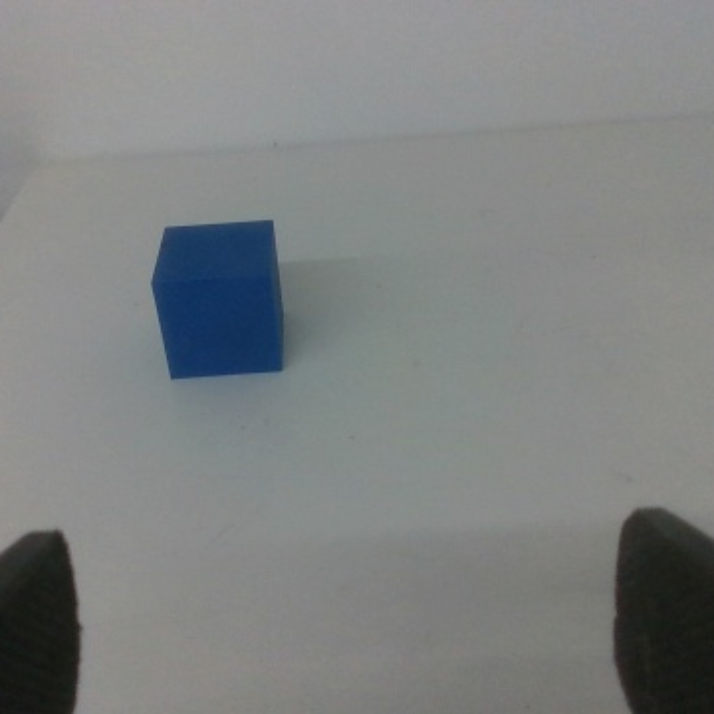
The blue cube is at a depth of 14.4 inches.
The breadth of the blue cube is about 2.0 inches.
